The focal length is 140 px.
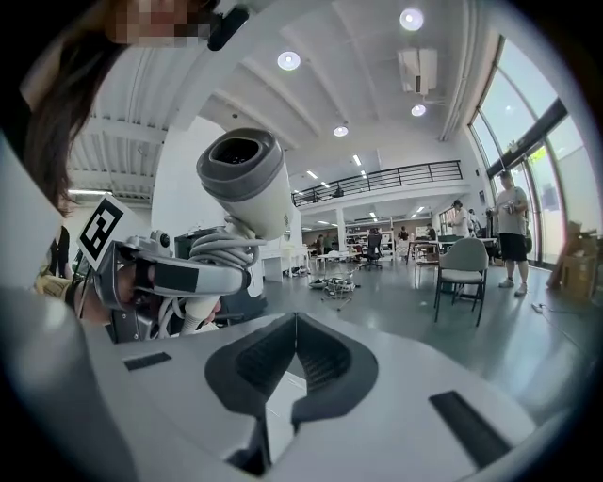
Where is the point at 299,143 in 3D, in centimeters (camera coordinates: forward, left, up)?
(628.4, 3.1, 499.6)

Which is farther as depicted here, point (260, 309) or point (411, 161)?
point (411, 161)

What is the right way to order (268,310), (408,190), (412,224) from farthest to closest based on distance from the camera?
1. (412,224)
2. (408,190)
3. (268,310)

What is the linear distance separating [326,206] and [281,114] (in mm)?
4287

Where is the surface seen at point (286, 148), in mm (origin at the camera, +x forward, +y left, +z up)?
(6332, 645, 4746)

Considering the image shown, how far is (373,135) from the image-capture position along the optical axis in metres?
4.831

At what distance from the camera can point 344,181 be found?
5810 millimetres

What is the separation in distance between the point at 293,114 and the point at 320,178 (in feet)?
13.895

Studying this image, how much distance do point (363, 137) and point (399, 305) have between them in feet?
21.961

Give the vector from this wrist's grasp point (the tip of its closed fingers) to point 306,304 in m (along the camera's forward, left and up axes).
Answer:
(1.712, -0.100, -0.782)

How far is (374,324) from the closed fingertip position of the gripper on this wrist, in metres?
1.496

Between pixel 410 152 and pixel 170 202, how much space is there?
7.254 m

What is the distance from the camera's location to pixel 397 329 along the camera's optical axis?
102.5 cm

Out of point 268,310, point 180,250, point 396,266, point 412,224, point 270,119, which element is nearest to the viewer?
point 180,250

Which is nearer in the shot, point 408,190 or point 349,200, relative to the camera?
point 408,190

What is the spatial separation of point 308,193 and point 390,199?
12.158ft

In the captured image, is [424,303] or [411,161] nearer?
[424,303]

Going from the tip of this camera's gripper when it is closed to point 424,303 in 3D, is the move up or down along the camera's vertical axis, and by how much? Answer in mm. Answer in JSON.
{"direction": "down", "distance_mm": 699}

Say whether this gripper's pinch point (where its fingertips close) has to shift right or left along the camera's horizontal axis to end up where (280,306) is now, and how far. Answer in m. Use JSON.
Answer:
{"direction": "left", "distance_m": 0.252}

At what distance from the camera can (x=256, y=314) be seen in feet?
4.887

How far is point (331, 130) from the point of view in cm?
537.2

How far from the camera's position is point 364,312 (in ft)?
4.751

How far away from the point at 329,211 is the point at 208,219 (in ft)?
16.320

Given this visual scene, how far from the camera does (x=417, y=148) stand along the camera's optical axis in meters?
3.997

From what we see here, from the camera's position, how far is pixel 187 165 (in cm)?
179.9

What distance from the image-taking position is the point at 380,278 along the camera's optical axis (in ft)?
8.970

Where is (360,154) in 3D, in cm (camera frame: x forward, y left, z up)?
(607.9, -301.3, 437.6)
